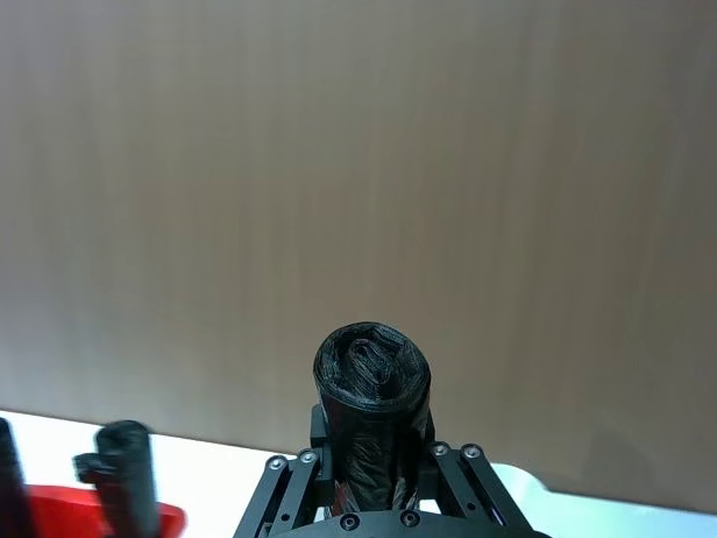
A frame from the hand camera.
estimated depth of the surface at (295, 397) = 52.4 centimeters
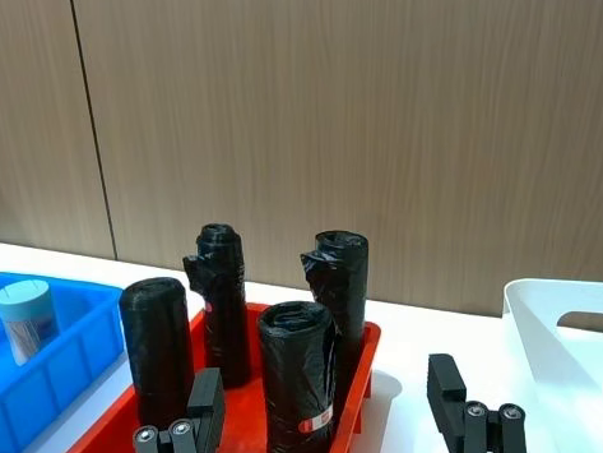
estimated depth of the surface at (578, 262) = 53.8 centimeters
